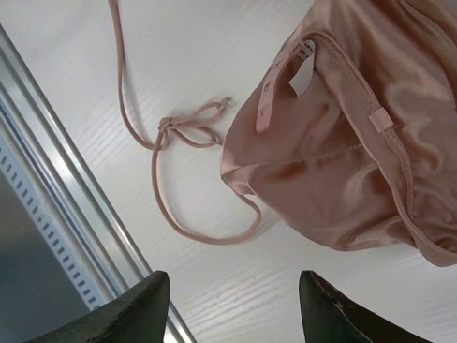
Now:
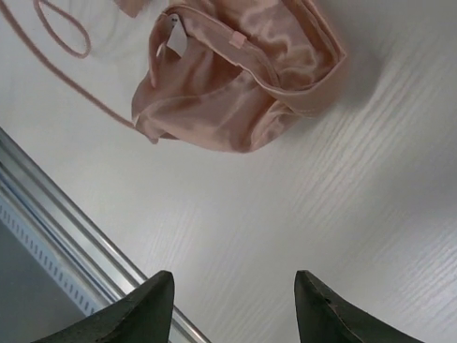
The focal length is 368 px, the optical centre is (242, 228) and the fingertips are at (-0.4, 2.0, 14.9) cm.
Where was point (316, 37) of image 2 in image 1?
out of view
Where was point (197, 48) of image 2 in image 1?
[320, 94]
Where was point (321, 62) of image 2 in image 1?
out of view
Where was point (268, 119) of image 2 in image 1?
[380, 231]
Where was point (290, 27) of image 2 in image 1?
[450, 140]
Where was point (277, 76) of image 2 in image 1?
[414, 194]
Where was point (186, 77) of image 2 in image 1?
[301, 137]
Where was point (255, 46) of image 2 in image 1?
[399, 141]
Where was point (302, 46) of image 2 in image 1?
out of view
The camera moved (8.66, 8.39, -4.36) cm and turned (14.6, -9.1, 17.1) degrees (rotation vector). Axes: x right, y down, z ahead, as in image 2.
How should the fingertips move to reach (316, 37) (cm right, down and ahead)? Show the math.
In image 1: out of view, so can't triangulate
Depth by eye ≈ 19.8 cm
Right of the camera = (x − centre x) × depth / focal length = (316 − 242) × 19.8 / 368 = 4.0 cm
Down from the camera = (y − centre y) × depth / focal length = (37 − 228) × 19.8 / 368 = -10.3 cm
Offset = (right, down, depth) − fingertips = (4.0, -10.3, 19.8) − (-0.4, 2.0, 14.9) = (4.4, -12.3, 4.9) cm
Between the fingers? no
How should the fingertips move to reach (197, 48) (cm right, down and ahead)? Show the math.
In image 1: (320, 94)
Lens distortion: small
Without the rotation = (320, 94) rotated by (-14.6, 9.1, -17.1) degrees = (347, 164)
Disparity in x = 347 − 197 = 150 px
Pixels from centre = 347 − 242 = 105 px
Depth = (focal length × move right − pixels from centre × move ahead) / disparity = (368 × 8.66 − 105 × (-4.36)) / 150 = (3186.88 − (-457.8)) / 150 = 3644.68 / 150 = 24.3 cm
Right of the camera = (x − centre x) × depth / focal length = (197 − 242) × 24.3 / 368 = -3.0 cm
Down from the camera = (y − centre y) × depth / focal length = (48 − 228) × 24.3 / 368 = -11.9 cm
Offset = (right, down, depth) − fingertips = (-3.0, -11.9, 24.3) − (-0.4, 2.0, 14.9) = (-2.6, -13.9, 9.4) cm
Between the fingers? no
